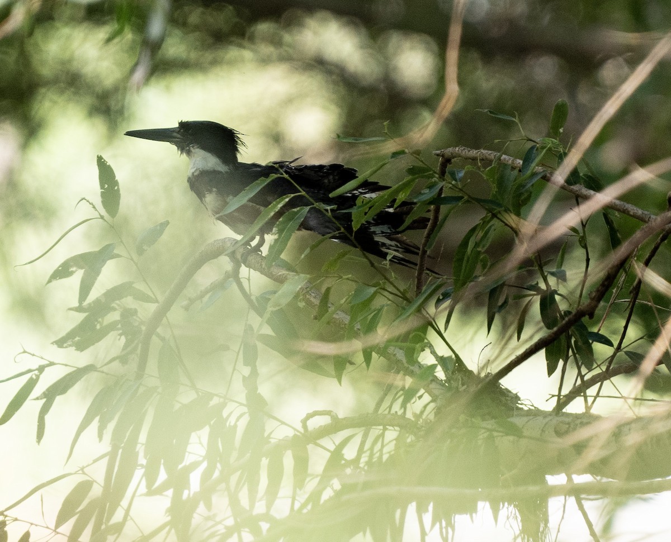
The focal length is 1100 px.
How much length does the green leaf @ <124, 469> have, in mm?
82 mm
So how far away from us is the green leaf @ <124, 469> in this picture, in mm?
833 mm
